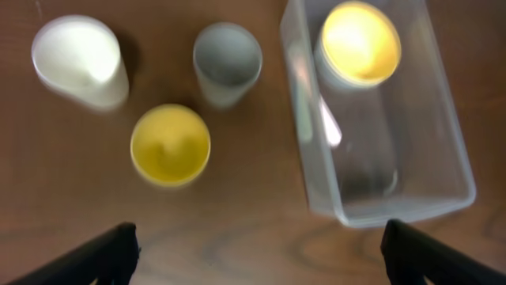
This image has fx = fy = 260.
After an up-down flip of the picture, where would the white cup near (76, 55) sit relative to the yellow cup near (171, 138): left or right? Answer: left
Plotting raw top-origin pixel (x, y) centers on a standard y-up chart, which point sits nearer the chart's top, the yellow cup near (171, 138) or the white cup near (76, 55)? Answer: the yellow cup
Does a leftward nudge carry the white cup near (76, 55) toward the centre or away from the centre of the image? Answer: away from the centre
